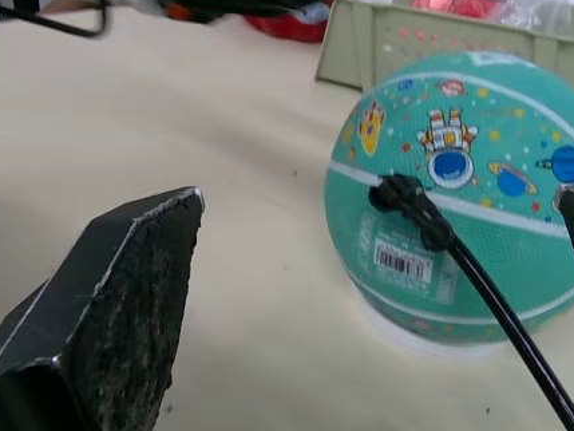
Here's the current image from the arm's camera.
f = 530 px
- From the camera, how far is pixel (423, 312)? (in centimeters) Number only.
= 27.0
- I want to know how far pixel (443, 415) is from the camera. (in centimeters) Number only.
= 26.6
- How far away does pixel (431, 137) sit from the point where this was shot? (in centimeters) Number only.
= 24.5
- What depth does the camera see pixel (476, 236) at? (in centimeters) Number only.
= 23.8
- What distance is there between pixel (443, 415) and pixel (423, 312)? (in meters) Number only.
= 0.052
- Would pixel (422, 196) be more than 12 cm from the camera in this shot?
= Yes
